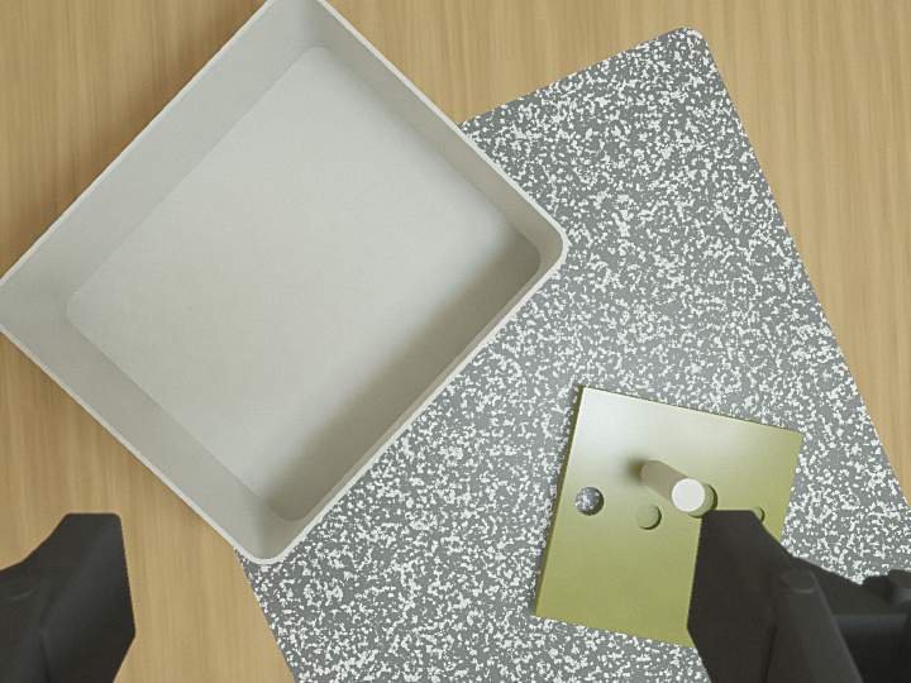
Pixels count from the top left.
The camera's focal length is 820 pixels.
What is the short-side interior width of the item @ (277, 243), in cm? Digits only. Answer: 16.2
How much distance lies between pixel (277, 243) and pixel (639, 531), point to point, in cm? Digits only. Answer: 23.4
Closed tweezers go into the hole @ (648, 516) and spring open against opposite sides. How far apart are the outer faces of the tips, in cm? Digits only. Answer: 1.3
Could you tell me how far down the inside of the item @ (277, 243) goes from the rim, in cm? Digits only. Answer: 7.0
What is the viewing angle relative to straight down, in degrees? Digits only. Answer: 2
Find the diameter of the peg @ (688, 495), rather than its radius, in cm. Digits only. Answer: 1.4
